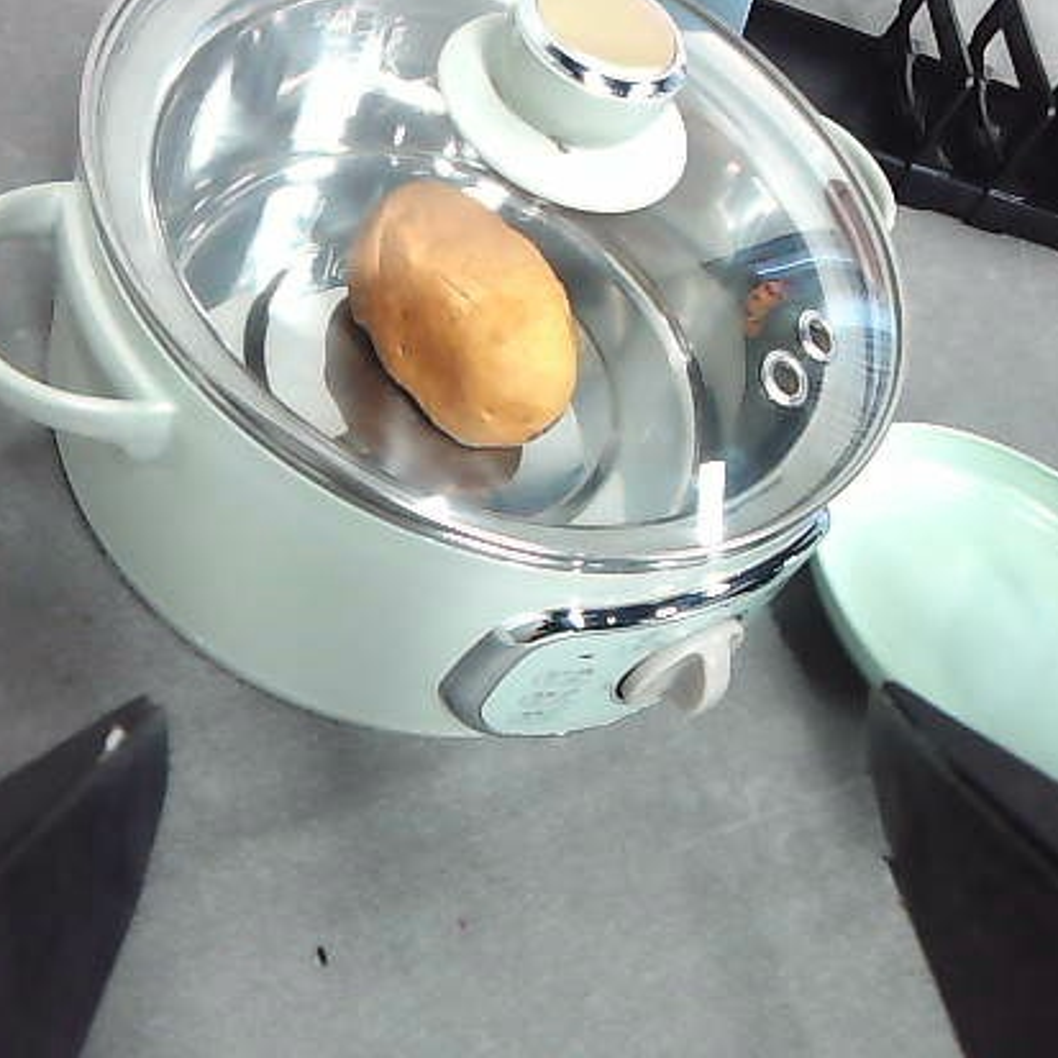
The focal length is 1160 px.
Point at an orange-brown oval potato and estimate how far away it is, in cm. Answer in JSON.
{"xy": [459, 301], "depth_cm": 35.4}
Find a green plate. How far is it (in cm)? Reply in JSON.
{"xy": [982, 585], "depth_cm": 50.8}
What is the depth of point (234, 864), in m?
0.34
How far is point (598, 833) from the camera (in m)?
0.39
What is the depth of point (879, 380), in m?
0.35
